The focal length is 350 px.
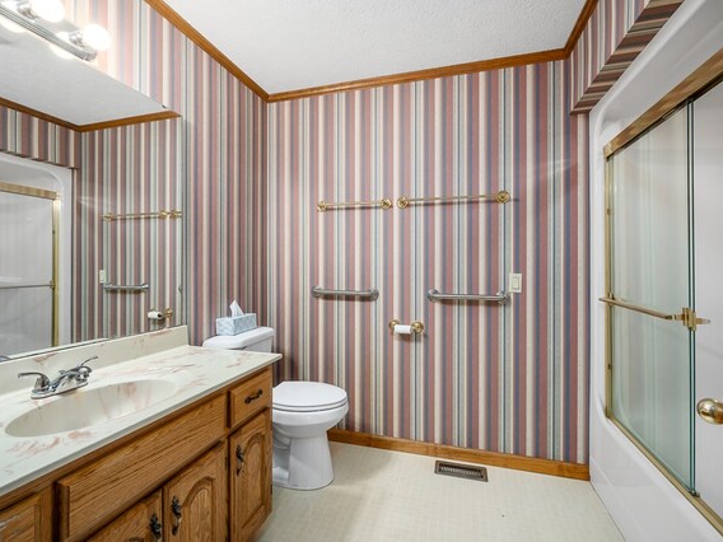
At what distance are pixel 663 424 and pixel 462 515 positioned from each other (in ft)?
3.08

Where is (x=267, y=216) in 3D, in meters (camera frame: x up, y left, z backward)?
(0.38, 0.66, -2.49)

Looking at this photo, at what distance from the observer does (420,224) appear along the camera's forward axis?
85.3 inches

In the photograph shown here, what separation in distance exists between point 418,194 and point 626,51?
3.65ft

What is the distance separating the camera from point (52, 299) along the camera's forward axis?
125 cm

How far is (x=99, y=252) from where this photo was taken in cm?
139

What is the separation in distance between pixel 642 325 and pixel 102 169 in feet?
7.73

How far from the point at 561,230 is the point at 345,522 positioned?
6.05ft

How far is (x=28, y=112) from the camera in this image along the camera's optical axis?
1.18 meters

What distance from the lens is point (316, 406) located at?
1.77m

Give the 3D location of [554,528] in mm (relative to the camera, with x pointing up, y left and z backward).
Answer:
(-1152, -862, -1585)

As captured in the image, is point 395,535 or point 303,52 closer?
point 395,535

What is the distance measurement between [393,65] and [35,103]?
5.59 feet

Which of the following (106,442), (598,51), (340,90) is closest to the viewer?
(106,442)

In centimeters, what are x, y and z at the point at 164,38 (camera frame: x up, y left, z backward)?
(109, 92, -166)

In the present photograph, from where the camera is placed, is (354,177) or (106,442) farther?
(354,177)

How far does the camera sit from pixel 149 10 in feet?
5.18

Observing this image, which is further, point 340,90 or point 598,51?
point 340,90

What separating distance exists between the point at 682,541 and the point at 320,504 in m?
1.39

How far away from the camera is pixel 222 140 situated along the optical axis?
2.04 meters

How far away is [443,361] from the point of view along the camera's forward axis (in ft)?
7.03

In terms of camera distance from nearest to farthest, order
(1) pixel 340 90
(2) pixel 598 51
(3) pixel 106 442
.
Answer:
(3) pixel 106 442, (2) pixel 598 51, (1) pixel 340 90

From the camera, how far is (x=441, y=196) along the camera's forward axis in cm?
212
